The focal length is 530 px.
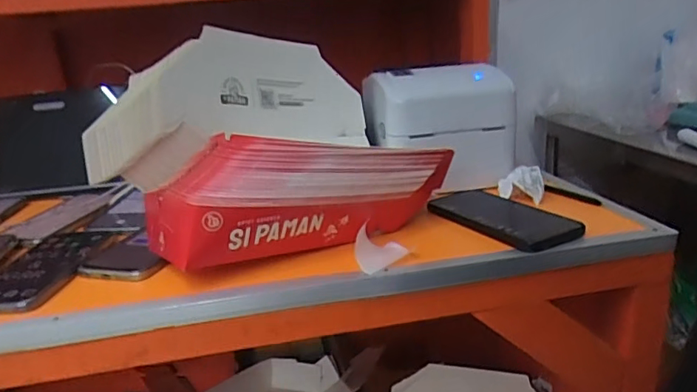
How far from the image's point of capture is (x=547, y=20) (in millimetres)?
1128

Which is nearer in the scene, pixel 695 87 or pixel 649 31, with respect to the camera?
pixel 695 87

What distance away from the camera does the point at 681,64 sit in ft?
3.53

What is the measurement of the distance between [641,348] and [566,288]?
13.7cm

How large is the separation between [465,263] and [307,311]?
0.15 metres

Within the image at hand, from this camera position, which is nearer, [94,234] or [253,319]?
[253,319]

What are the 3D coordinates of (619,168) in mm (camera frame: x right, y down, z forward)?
(602, -62, 1186)

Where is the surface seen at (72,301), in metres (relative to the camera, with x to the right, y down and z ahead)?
(-0.252, 0.096, 0.484)

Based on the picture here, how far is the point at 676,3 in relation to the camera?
4.116ft

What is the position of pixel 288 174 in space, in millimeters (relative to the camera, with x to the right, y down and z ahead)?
(-55, -20, 485)

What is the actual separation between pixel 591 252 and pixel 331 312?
0.26m

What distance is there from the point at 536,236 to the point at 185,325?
0.34m

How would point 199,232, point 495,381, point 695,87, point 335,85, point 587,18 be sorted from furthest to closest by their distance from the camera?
point 587,18 > point 695,87 > point 495,381 > point 335,85 > point 199,232

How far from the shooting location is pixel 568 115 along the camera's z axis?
123.1 centimetres

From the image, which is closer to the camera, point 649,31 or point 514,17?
point 514,17

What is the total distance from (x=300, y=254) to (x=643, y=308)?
0.36 meters

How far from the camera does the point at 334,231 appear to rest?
0.53 metres

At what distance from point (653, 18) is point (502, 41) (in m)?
0.48

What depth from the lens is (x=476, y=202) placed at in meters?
0.65

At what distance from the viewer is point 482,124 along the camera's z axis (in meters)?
0.69

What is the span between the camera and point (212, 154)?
507 millimetres

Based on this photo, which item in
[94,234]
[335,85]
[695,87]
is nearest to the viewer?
[94,234]

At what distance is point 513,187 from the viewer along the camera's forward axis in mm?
657
